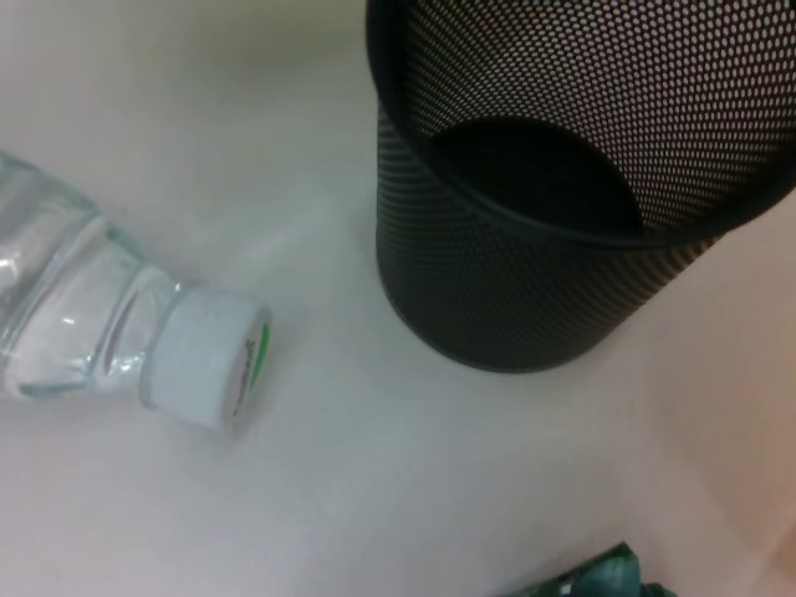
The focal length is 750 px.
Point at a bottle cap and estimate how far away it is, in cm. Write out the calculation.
Location: (208, 351)
Opposite edges: (184, 419), (230, 293)
Size in the image = sqrt((230 - 184)**2 + (419 - 293)**2) = 134 px
Physical size ~ 3.2 cm
Distance = focal length * physical size / size in the image = 750 * 3.2 / 134 = 17.9 cm
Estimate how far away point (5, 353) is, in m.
0.18
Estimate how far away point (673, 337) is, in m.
0.22
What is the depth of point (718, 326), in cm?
22.5
